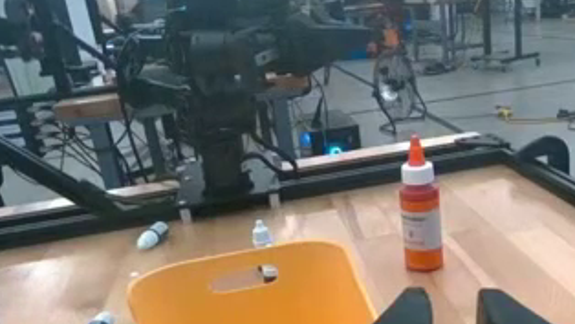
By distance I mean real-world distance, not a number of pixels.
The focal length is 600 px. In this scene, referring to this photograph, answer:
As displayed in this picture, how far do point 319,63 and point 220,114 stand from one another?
0.158 meters

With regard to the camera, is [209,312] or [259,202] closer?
[209,312]

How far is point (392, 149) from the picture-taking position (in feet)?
2.871

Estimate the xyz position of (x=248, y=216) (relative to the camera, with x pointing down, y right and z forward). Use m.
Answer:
(0.067, -0.045, 0.731)

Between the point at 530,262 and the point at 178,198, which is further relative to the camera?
the point at 178,198

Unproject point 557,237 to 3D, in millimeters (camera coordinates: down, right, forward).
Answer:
(71, 259, 538)

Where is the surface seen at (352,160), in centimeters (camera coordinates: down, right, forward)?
(-0.2, 9.2, 83.4)

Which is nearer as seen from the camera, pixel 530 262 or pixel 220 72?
pixel 530 262

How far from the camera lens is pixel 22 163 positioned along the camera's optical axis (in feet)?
2.401

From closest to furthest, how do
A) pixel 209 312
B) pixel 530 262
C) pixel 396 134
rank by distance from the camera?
pixel 209 312 → pixel 530 262 → pixel 396 134

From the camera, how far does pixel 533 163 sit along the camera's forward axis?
71.4 cm

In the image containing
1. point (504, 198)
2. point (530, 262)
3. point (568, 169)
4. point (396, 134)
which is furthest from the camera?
point (396, 134)

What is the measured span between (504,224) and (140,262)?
1.246 feet

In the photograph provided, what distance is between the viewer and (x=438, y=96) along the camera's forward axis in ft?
13.309

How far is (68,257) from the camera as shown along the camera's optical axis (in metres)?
0.694

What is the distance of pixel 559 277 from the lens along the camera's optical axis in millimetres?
463

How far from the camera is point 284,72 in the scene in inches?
24.54

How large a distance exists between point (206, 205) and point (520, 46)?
4116mm

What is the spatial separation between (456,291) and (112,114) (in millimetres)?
1543

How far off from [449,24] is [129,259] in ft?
13.055

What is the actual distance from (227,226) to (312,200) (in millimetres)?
112

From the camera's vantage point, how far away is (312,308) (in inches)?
16.59

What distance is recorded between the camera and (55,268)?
670 millimetres
